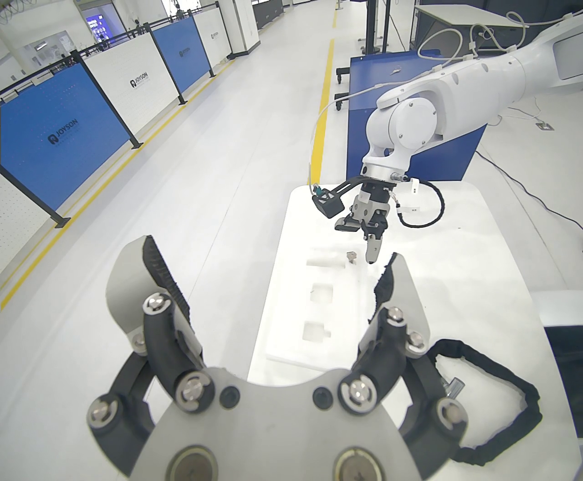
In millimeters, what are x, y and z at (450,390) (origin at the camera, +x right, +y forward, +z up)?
(282, 335, -239)

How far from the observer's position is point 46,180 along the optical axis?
196.5 cm

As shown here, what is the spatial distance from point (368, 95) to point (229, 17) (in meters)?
6.102

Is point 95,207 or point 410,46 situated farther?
point 410,46

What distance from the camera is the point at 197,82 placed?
4.309m

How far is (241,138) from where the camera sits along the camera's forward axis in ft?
7.994

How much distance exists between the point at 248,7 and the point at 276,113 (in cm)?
444.8

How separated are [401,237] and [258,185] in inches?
56.02

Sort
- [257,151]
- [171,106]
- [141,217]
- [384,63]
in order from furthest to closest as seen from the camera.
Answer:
[171,106]
[257,151]
[141,217]
[384,63]

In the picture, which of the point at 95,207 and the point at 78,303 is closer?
the point at 78,303

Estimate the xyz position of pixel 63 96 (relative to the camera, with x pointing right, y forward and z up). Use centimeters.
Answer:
(-220.1, 200.4, 150.4)

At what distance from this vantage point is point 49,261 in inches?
70.66

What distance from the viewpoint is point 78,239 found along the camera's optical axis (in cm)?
190.6

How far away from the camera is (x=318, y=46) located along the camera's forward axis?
165.08 inches

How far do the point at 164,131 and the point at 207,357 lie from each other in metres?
3.198

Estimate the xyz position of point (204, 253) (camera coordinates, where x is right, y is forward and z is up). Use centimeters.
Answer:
(-51.7, 150.5, -6.2)

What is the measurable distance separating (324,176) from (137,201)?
1768mm

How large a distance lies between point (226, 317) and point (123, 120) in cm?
304.7

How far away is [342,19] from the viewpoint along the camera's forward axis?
212.18 inches

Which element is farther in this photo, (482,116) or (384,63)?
(384,63)

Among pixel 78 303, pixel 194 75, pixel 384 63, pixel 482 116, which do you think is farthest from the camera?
pixel 194 75

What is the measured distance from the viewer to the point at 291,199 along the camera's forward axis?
2.558ft

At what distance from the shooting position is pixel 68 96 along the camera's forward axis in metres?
2.054
